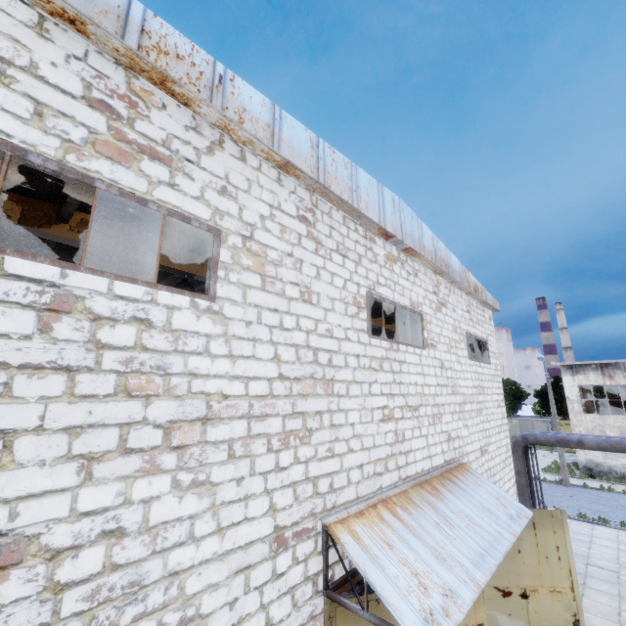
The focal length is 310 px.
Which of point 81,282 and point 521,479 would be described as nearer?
point 81,282

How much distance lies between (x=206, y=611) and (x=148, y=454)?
73.3 inches

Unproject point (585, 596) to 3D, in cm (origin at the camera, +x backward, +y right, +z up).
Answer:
(-1159, 1008, -1048)

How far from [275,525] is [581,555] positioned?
18577 mm

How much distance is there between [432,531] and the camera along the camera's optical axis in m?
5.54

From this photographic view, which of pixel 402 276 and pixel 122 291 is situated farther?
pixel 402 276

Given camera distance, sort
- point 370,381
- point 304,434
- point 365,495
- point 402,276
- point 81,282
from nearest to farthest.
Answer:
point 81,282 < point 304,434 < point 365,495 < point 370,381 < point 402,276

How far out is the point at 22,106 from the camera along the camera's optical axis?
292 cm

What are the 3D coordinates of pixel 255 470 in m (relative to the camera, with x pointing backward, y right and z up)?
(-4.09, -0.75, -2.07)

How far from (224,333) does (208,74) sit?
3.49 m

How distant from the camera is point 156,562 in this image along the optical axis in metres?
3.11

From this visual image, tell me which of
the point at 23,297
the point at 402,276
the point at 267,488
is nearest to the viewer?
the point at 23,297

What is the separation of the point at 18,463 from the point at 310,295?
13.3ft

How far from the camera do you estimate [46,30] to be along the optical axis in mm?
3162

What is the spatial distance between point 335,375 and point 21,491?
13.6ft

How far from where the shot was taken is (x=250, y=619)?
12.2ft

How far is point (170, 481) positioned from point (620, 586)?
1833cm

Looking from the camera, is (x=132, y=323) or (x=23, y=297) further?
(x=132, y=323)

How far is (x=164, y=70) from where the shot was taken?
375 cm

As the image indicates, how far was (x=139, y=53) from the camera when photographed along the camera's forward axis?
140 inches

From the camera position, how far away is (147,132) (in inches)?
148

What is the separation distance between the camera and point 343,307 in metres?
6.12

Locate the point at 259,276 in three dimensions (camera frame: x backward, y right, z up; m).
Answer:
(-4.69, -0.80, 0.55)
